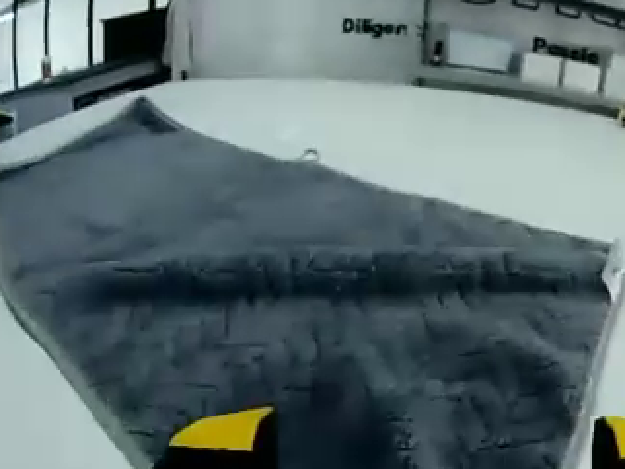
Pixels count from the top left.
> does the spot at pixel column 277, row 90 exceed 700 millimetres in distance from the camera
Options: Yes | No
Yes
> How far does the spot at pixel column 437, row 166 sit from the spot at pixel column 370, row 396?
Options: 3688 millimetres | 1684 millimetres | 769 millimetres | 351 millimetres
351 millimetres
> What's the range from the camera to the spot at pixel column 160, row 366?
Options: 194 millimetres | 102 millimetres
194 millimetres
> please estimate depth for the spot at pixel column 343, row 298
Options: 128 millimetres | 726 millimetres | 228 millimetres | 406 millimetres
228 millimetres
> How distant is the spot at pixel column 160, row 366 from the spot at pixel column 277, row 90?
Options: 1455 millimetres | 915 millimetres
915 millimetres
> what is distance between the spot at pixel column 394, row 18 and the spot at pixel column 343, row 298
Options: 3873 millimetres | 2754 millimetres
2754 millimetres
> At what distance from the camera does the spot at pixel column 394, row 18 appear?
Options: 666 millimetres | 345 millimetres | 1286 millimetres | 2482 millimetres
2482 millimetres
